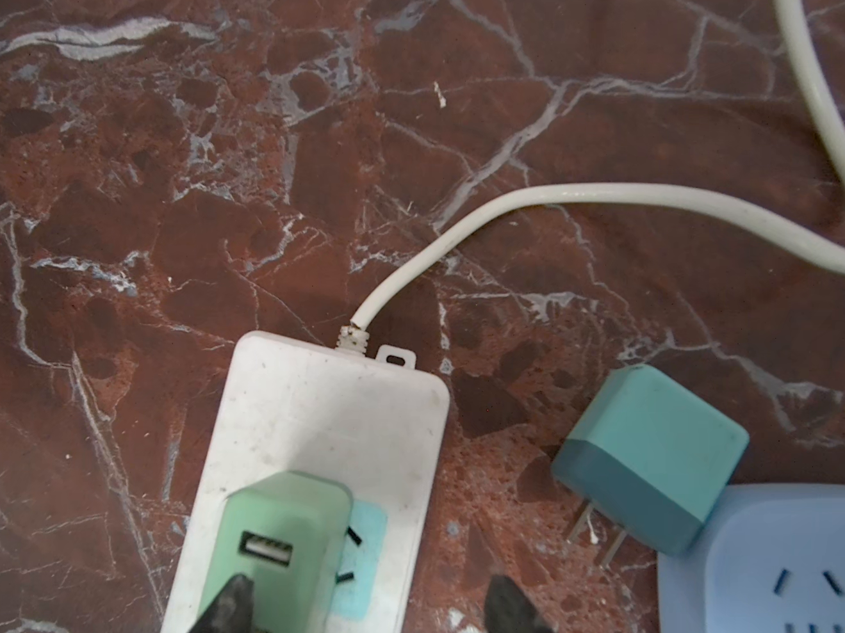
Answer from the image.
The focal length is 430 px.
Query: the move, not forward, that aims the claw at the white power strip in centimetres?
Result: Left: 1.0 centimetres, up: 0.1 centimetres
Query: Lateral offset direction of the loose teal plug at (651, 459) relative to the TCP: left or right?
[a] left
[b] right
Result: [b] right
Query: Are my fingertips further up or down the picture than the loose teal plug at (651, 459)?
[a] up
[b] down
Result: [b] down
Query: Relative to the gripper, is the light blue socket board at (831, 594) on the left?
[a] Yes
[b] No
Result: [b] No
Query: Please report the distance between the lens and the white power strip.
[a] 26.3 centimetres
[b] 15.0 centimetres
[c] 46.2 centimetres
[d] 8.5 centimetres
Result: [b] 15.0 centimetres
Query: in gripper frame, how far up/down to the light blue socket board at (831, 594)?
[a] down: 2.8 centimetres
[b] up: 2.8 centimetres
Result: [a] down: 2.8 centimetres
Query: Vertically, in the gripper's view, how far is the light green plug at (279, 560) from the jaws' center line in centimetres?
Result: Up: 0.2 centimetres
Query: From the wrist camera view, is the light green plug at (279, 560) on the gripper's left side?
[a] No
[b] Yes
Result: [b] Yes
